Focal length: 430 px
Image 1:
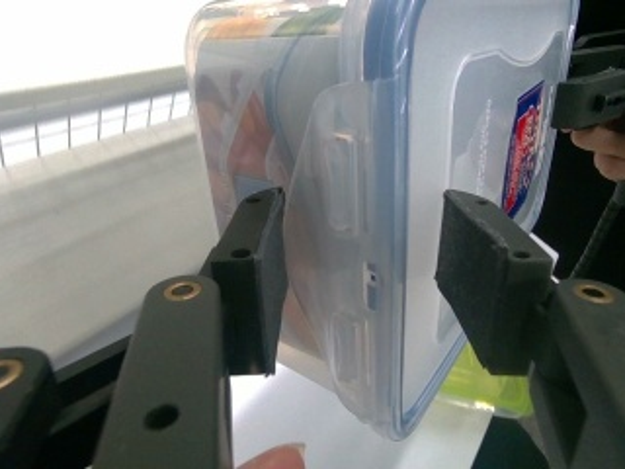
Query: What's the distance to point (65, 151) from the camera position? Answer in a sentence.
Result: The scene depth at point (65, 151) is 373 millimeters.
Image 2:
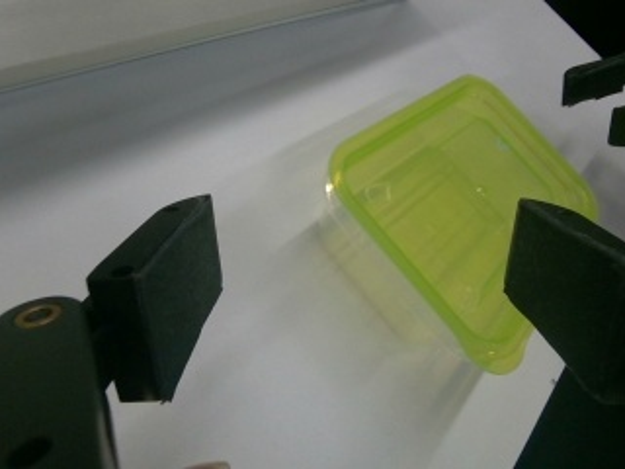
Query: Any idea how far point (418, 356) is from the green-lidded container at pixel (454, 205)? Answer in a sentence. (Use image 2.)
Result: Taking depth into account, point (418, 356) and the green-lidded container at pixel (454, 205) are 103 millimeters apart.
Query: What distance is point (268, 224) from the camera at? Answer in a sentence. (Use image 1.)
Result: Measured from the camera, point (268, 224) is 96 millimeters away.
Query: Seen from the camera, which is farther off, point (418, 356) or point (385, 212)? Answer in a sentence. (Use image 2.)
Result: Seen from the camera, of point (418, 356) and point (385, 212) the further one is point (385, 212).
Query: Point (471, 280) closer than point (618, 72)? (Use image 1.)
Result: yes
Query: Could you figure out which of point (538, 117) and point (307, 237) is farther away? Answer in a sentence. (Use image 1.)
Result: Of the pair point (538, 117) and point (307, 237), the one farther out is point (538, 117).
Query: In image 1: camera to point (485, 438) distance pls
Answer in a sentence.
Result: In camera coordinates, point (485, 438) has a depth of 366 millimeters.
